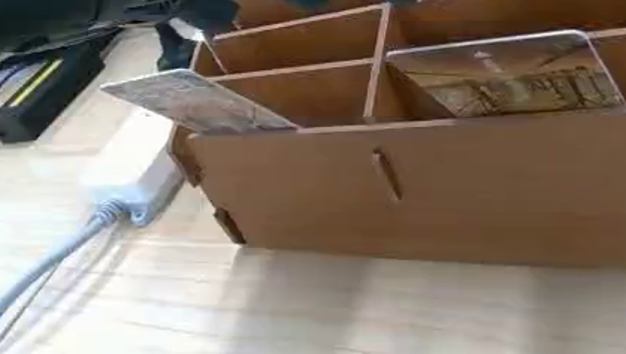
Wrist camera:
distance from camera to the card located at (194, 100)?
Around 21.4 centimeters.
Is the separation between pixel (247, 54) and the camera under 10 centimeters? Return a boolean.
False
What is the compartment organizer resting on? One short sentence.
It's resting on a light wood-grain surface.
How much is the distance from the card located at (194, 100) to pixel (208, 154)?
Around 4.2 centimeters.
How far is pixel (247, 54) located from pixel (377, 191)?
Around 8.2 centimeters.
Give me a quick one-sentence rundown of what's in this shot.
A brown wooden organizer with open compartments sits on a light wood-grain surface, with two cards poking out of it and a white power strip with a cord to its left.
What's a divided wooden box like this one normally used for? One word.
Storage
